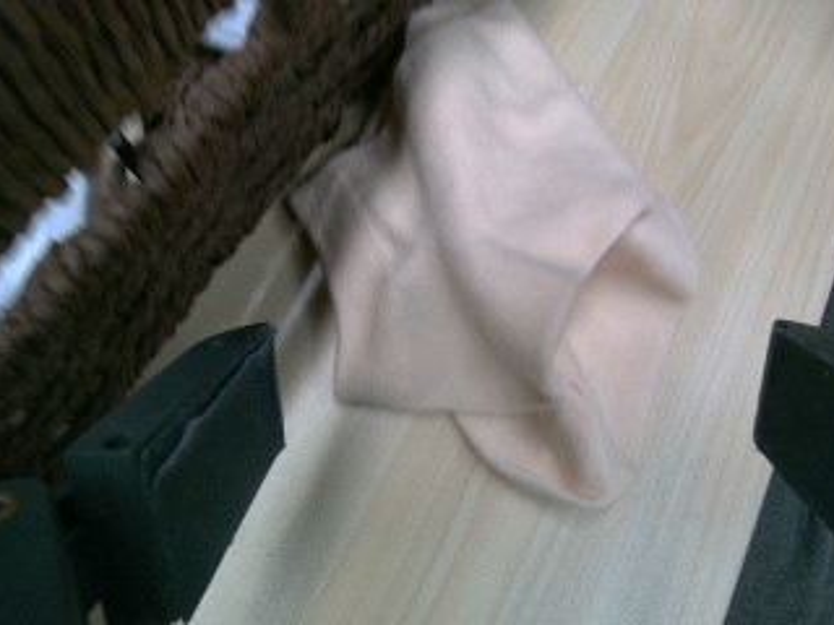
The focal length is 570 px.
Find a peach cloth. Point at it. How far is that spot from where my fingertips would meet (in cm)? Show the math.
Where the fingertips would meet: pixel (512, 350), depth ≈ 11.4 cm
Peach cloth: pixel (499, 261), depth ≈ 13.9 cm
Forward = object depth − fingertip depth = 13.9 − 11.4 = 2.5 cm
Right of the fingertips ≈ -0.1 cm
Down from the fingertips ≈ -2.0 cm
Straight-line distance = √(forward² + right² + down²) = √(2.5² + (-0.1)² + (-2.0)²) = 3.2 cm
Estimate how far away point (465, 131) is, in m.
0.15
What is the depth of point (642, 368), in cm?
17.6
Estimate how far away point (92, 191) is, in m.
0.09
